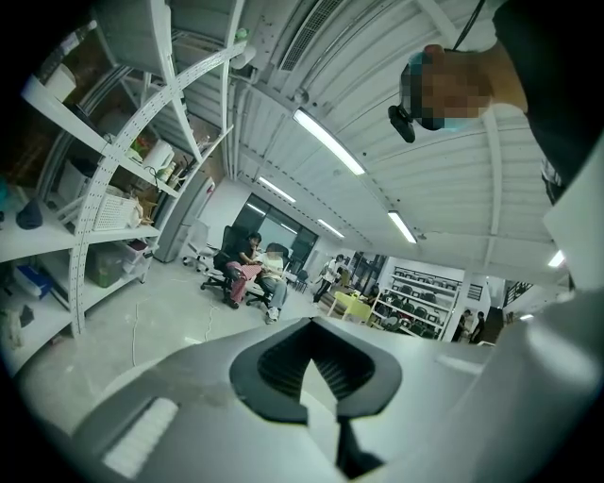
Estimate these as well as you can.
1. Need depth of pixel (177, 219) from the camera.
Approx. 5.1 feet.
2. Tell me which of pixel (253, 248) and pixel (294, 303) is more distant from the lens.
Pixel (294, 303).
3. Calculate the distance from pixel (253, 248) to pixel (294, 303).
Approx. 5.8 feet.
4. What's the depth of pixel (228, 153) in this frame?
Approx. 8.8 feet.
